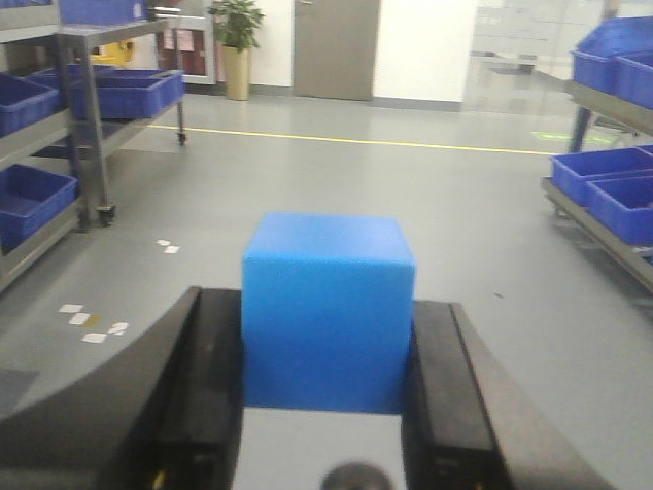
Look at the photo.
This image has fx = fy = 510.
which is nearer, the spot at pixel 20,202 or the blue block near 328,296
The blue block near 328,296
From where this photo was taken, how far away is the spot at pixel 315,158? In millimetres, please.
3551 mm
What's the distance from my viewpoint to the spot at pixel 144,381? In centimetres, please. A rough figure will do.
8 cm
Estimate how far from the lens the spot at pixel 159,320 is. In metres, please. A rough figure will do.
0.10 m
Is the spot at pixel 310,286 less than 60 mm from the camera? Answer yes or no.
No
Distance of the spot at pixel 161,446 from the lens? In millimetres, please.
80 mm
